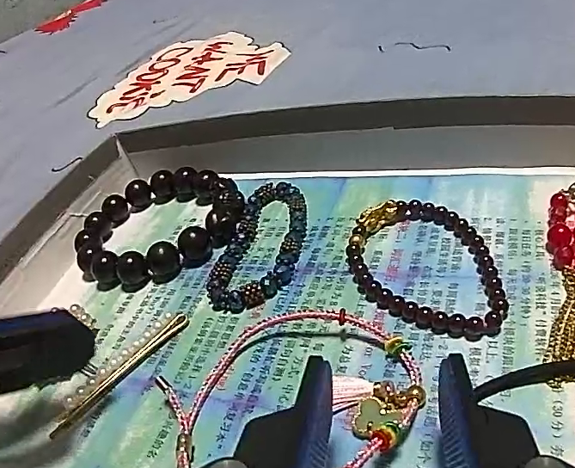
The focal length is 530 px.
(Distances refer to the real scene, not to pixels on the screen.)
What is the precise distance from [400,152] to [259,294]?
0.092m

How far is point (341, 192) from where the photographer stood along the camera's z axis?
23.4 cm

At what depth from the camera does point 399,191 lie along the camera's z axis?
0.223 metres

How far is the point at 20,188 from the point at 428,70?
28.3 cm

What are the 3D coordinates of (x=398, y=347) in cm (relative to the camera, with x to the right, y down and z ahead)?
(3.4, 3.5, 16.1)

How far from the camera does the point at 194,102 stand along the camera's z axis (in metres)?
0.358

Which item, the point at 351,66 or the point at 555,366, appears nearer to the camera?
the point at 555,366

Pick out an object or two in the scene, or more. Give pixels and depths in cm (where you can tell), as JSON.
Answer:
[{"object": "gold pearl hair pin", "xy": [121, 369], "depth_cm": 18.5}, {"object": "pink cord bracelet", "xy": [293, 334]}, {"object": "dark purple bracelet", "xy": [431, 267]}]

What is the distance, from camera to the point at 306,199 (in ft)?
0.779

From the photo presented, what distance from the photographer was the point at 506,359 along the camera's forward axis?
0.473 feet

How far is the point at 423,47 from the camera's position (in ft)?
1.134

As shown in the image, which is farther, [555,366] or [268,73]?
[268,73]

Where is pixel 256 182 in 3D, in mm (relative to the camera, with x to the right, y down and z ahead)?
(-15, -25, 257)

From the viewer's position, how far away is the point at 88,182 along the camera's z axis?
0.272 metres

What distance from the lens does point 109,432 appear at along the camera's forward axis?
0.164m

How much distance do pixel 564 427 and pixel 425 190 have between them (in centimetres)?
12.2

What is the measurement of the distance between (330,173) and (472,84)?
0.112m

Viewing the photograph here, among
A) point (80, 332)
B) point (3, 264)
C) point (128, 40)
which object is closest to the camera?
point (80, 332)
